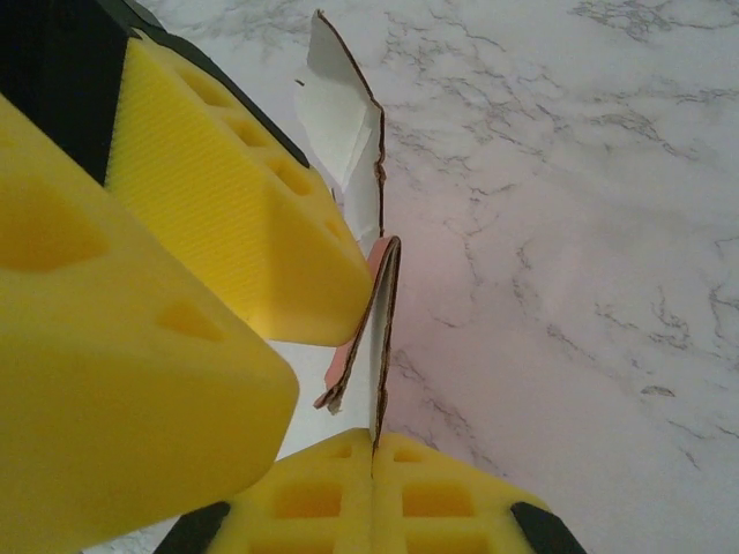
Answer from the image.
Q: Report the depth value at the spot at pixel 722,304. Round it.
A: 23 cm
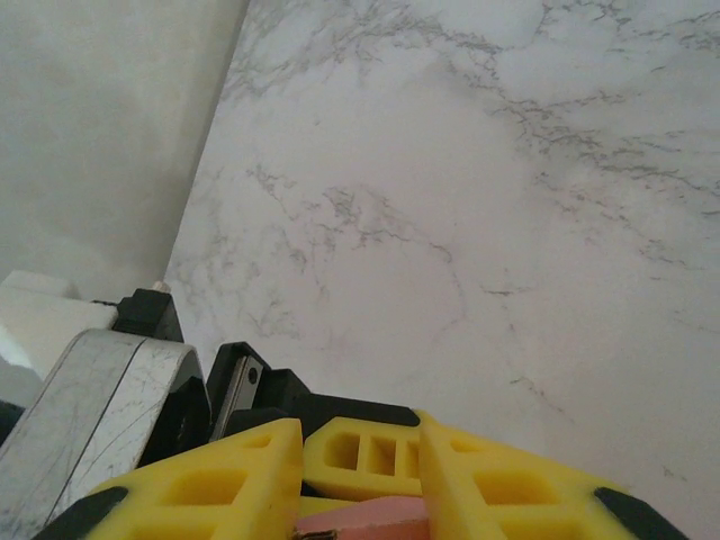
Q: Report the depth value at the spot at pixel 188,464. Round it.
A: 7 cm
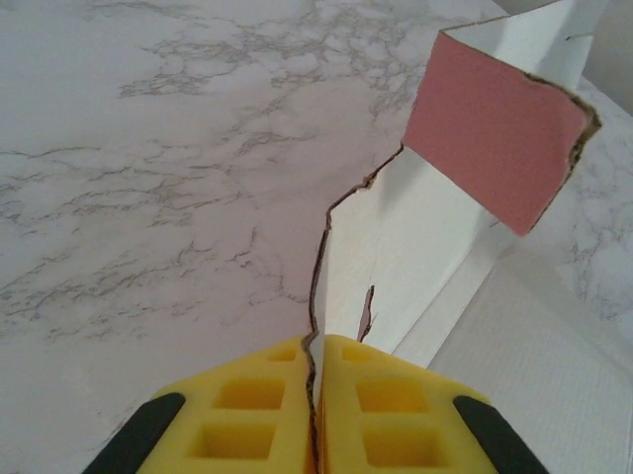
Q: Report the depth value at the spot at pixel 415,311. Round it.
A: 22 cm
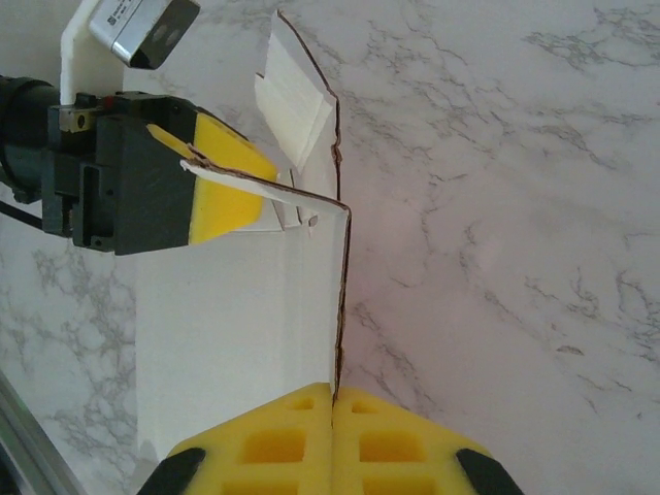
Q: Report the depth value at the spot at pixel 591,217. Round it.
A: 28 cm
